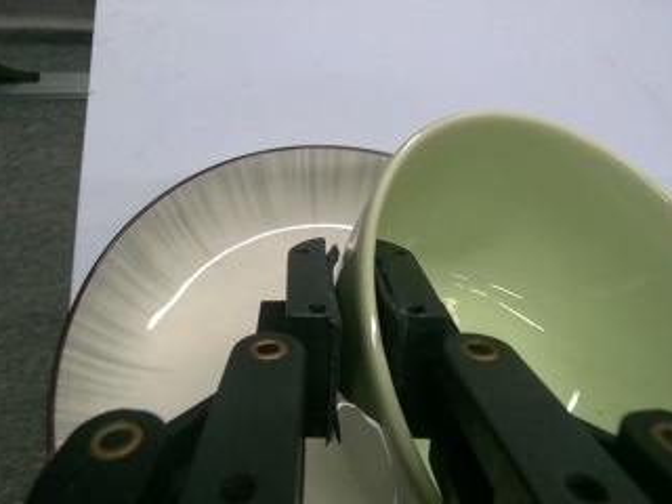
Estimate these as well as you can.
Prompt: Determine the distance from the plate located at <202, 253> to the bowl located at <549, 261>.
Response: around 12.0 centimeters

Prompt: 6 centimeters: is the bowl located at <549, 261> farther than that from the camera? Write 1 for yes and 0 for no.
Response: 1

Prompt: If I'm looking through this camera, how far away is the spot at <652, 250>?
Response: around 12.1 centimeters

